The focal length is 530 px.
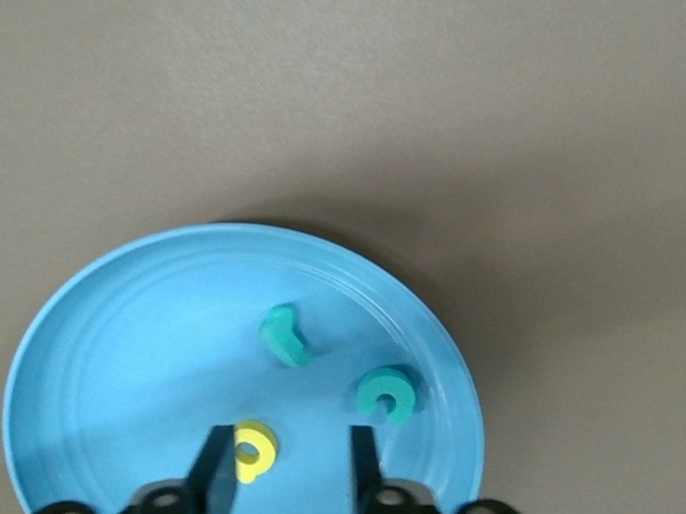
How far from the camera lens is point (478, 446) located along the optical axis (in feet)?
0.705

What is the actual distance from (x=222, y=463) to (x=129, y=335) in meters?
0.099

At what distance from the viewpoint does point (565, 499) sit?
0.251m

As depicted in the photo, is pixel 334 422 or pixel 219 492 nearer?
pixel 219 492

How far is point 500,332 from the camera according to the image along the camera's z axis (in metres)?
0.230

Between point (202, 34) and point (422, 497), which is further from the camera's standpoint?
point (202, 34)

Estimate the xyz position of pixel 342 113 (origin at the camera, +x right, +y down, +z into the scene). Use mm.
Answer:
(0, -56, 206)

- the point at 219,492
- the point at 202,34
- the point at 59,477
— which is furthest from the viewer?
the point at 59,477

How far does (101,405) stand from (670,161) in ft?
0.852

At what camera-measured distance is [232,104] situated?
0.205 m

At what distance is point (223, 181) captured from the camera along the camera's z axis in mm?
212

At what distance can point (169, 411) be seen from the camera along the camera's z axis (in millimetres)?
232

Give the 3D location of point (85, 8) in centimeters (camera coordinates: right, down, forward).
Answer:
(-9.8, -9.5, 19.6)

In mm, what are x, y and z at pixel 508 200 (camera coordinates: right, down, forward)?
(67, -23, 216)

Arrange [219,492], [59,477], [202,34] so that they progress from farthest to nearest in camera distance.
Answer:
[59,477], [202,34], [219,492]

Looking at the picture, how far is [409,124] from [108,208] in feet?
0.417

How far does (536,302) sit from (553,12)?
11.4cm

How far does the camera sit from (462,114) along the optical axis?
20.7 cm

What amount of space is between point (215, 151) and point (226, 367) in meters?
0.092

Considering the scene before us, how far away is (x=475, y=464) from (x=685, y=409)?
10.3 centimetres

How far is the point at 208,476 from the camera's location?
0.129 meters

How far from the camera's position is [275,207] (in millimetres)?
215

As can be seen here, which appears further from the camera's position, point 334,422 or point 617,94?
point 334,422
